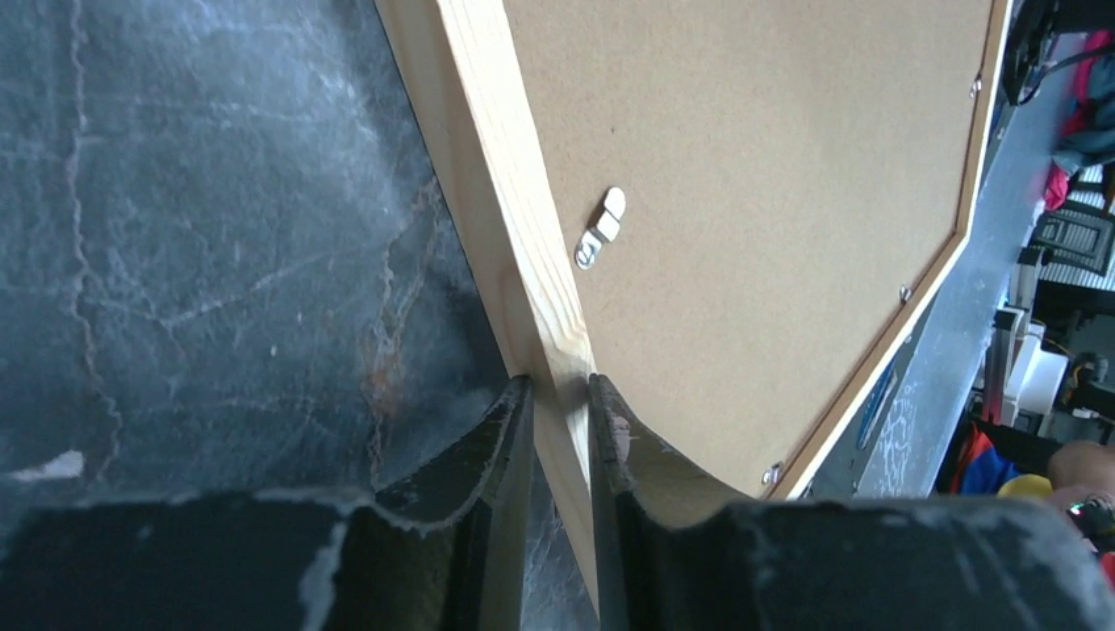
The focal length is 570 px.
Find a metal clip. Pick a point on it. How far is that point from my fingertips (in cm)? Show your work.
Where the fingertips would meet: pixel (559, 388), depth ≈ 14.9 cm
Metal clip: pixel (601, 233), depth ≈ 15.8 cm
Ahead = object depth - fingertip depth = 15.8 - 14.9 = 0.9 cm
Right of the fingertips ≈ 1.2 cm
Down from the fingertips ≈ -4.2 cm
Distance = √(ahead² + right² + down²) = √(0.9² + 1.2² + (-4.2)²) = 4.5 cm
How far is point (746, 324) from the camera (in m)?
0.234
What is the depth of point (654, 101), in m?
0.164
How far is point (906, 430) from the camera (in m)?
0.566
